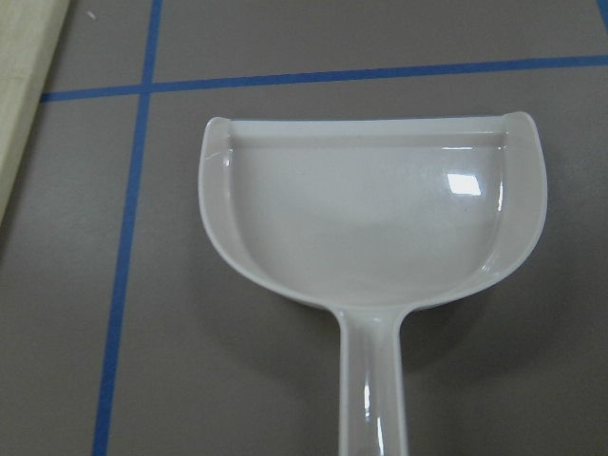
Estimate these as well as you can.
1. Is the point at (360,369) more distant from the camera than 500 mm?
No.
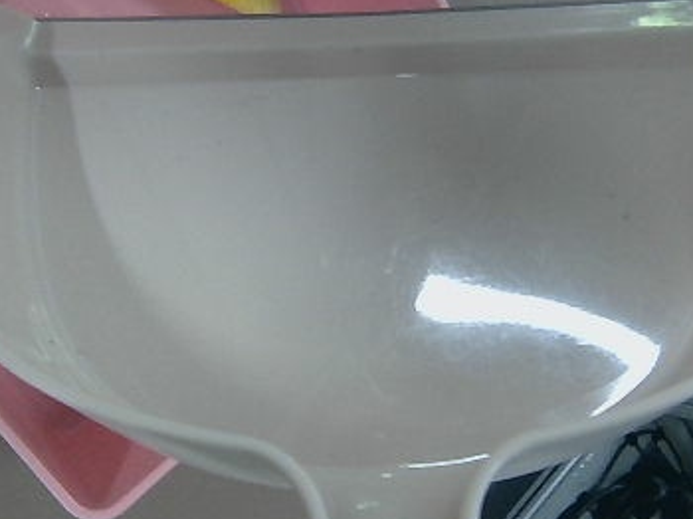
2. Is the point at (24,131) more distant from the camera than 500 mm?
No.
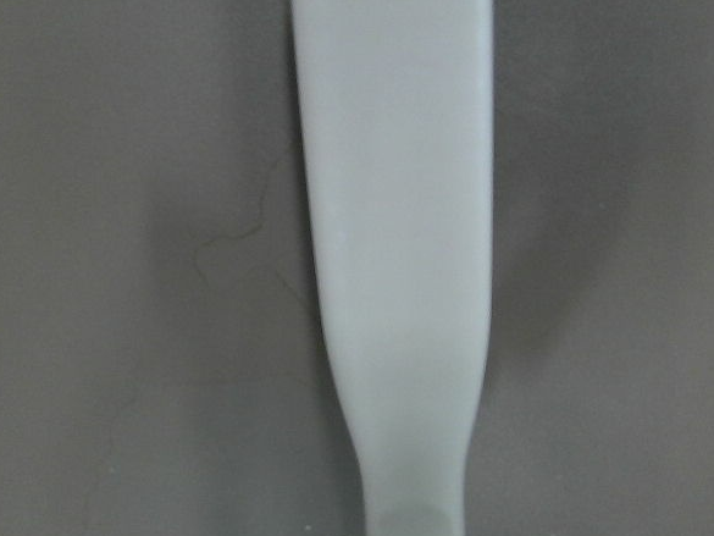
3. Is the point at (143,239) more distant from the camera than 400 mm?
No.
